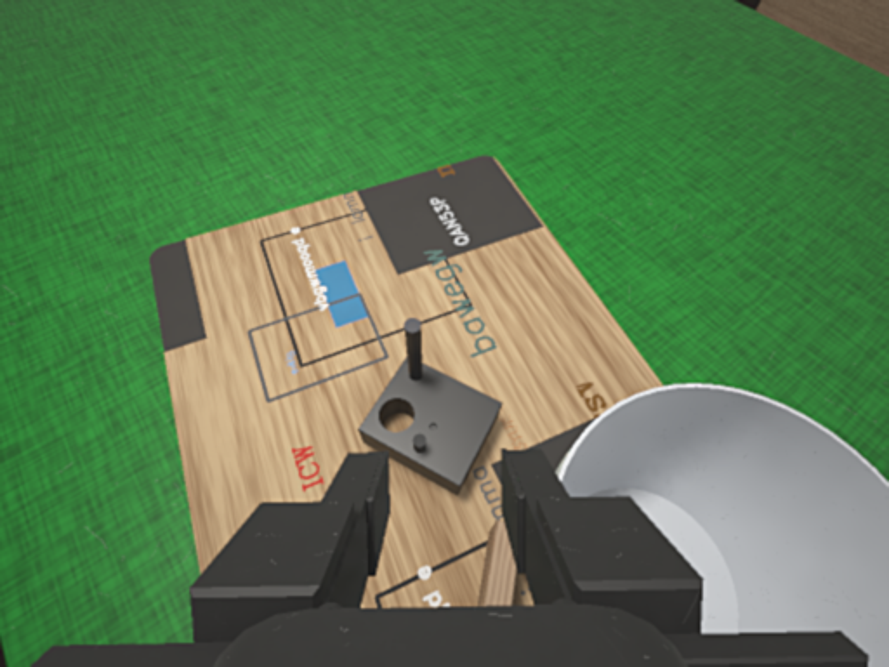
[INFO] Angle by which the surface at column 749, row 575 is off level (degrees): 67°
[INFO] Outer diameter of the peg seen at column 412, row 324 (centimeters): 1.0 centimeters
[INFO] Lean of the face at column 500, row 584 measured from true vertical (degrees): 90°
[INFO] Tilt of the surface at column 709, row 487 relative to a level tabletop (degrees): 72°
